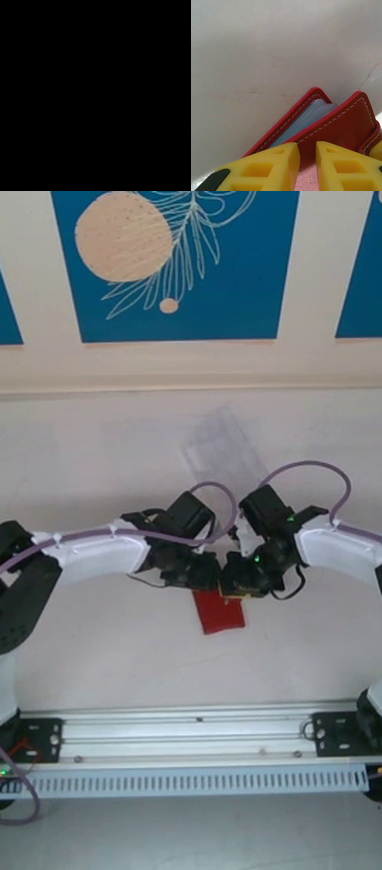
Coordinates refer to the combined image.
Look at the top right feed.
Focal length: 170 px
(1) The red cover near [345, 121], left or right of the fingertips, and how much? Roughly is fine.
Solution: right by 2cm
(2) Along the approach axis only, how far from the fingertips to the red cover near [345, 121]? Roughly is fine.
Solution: 1cm
